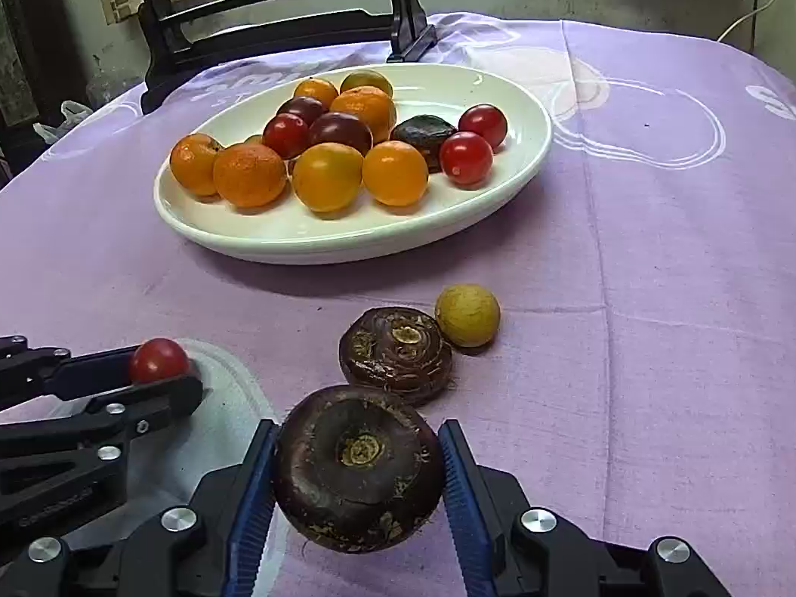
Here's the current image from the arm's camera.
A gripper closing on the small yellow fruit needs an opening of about 1.0 inches.
